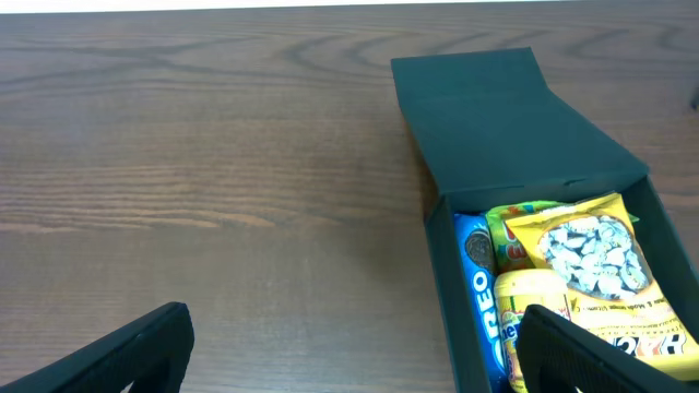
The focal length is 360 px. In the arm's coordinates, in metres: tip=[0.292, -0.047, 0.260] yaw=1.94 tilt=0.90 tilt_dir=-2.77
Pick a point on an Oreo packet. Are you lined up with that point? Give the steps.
Oreo packet: pixel (470, 224)
Where the gripper would land if lowered vertically: (346, 352)
Error right in the picture ≈ 0.117 m
Error up in the picture ≈ 0.114 m
Picture right, in the arm's axes = (cos(yaw), sin(yaw)) = (cos(1.94), sin(1.94)) = (-0.361, 0.933)
Picture up, in the arm's axes = (-sin(yaw), cos(yaw)) = (-0.933, -0.361)
Move = error right * picture right + error up * picture up = 0.117 * (-0.361, 0.933) + 0.114 * (-0.933, -0.361) = (-0.149, 0.068) m
New position = tip + move = (0.292, -0.047) + (-0.149, 0.068) = (0.143, 0.021) m
Distance to move = sqrt((-0.149)^2 + 0.068^2) = 0.164 m
Lined up (within 0.02 m)? 0.164 >= 0.02, so no
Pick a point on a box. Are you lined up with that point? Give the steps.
Box: pixel (513, 151)
Where the gripper would land if lowered vertically: (346, 352)
Error right in the picture ≈ 0.168 m
Error up in the picture ≈ 0.190 m
Picture right, in the arm's axes = (cos(yaw), sin(yaw)) = (cos(1.94), sin(1.94)) = (-0.361, 0.933)
Picture up, in the arm's axes = (-sin(yaw), cos(yaw)) = (-0.933, -0.361)
Move = error right * picture right + error up * picture up = 0.168 * (-0.361, 0.933) + 0.190 * (-0.933, -0.361) = (-0.238, 0.088) m
New position = tip + move = (0.292, -0.047) + (-0.238, 0.088) = (0.054, 0.041) m
Distance to move = sqrt((-0.238)^2 + 0.088^2) = 0.254 m
Lined up (within 0.02 m)? 0.254 >= 0.02, so no
